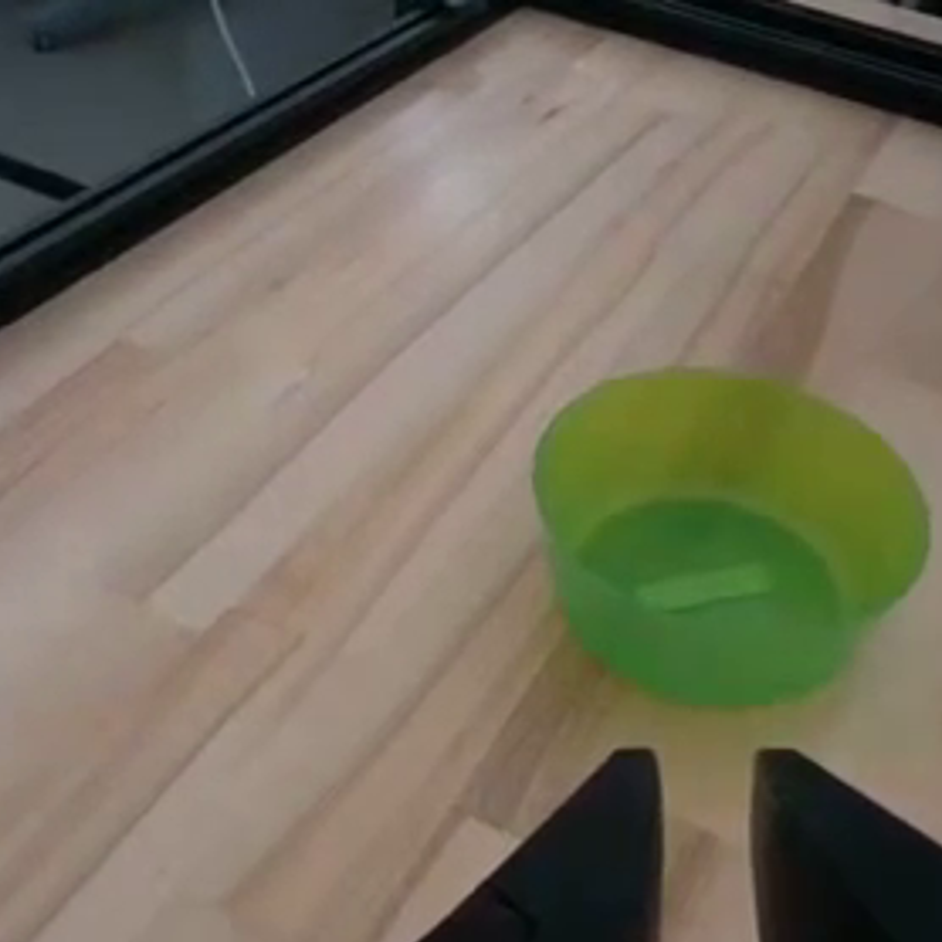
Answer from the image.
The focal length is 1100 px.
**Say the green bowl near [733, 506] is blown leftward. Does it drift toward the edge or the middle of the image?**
the middle

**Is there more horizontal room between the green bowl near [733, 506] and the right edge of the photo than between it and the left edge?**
no

